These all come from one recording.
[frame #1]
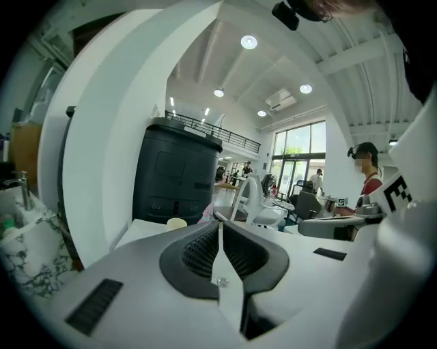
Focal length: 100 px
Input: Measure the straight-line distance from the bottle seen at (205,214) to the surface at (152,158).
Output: About 0.41m.
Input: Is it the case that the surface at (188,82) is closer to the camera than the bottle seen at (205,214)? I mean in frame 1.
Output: Nope.
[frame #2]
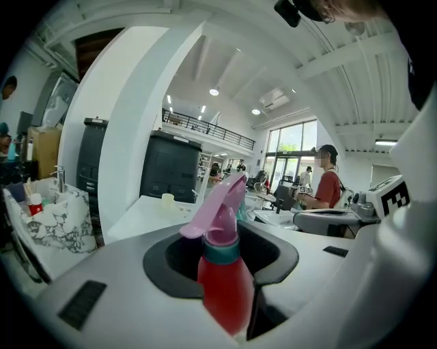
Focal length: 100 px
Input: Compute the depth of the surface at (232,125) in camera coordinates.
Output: About 6.28m.
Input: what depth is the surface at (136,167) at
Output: About 0.57m.
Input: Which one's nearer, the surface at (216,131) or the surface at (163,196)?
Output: The surface at (163,196).
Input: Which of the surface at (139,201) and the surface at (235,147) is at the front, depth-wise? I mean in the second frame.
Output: The surface at (139,201).
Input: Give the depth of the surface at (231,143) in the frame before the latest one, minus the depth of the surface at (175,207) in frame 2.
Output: 5.39m.
